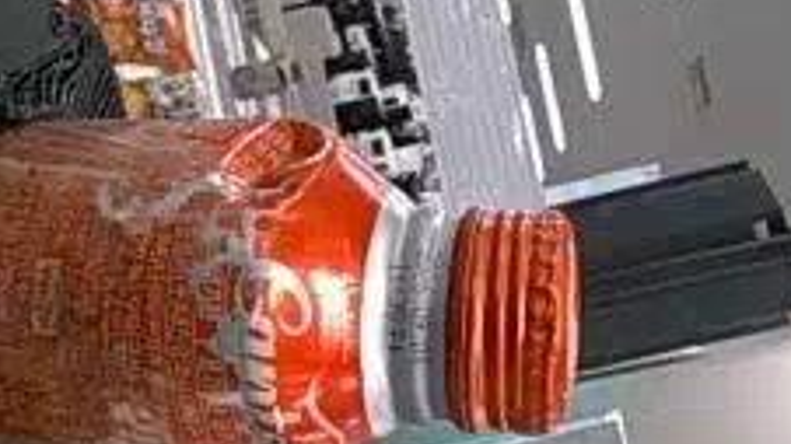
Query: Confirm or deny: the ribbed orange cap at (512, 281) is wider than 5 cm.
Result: Nope.
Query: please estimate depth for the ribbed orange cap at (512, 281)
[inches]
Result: Around 5.1 in.
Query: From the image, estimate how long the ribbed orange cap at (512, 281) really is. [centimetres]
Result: Around 4.0 cm.
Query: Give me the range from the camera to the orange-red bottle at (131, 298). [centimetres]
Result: Around 12.3 cm.
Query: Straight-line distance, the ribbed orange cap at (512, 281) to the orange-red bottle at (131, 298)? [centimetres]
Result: Around 6.3 cm.
